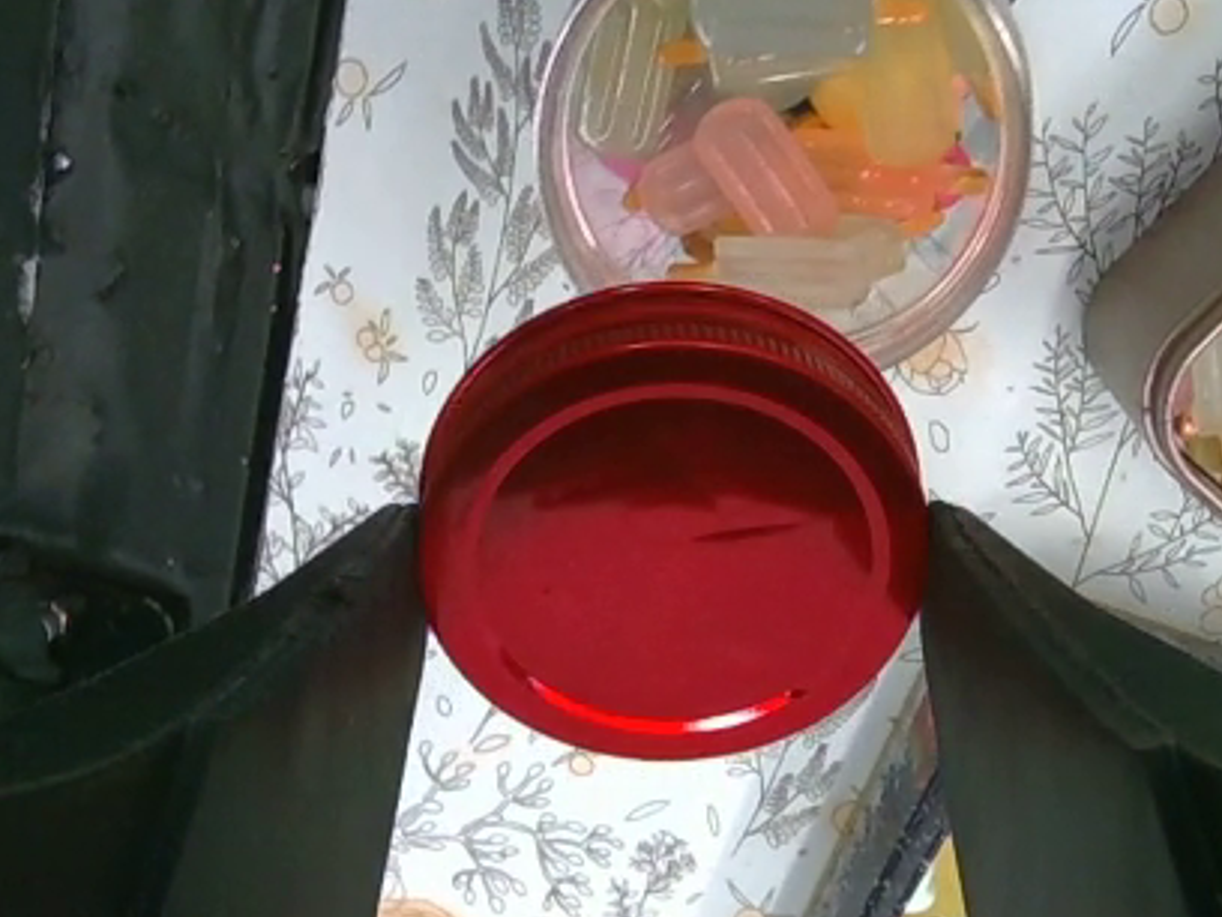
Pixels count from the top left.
Operator: For a two-finger grasp, how wide is the red lid @ [678, 516], in millimetres?
Robot: Roughly 59 millimeters
Operator: please estimate depth for the red lid @ [678, 516]
[millimetres]
Robot: Roughly 138 millimeters
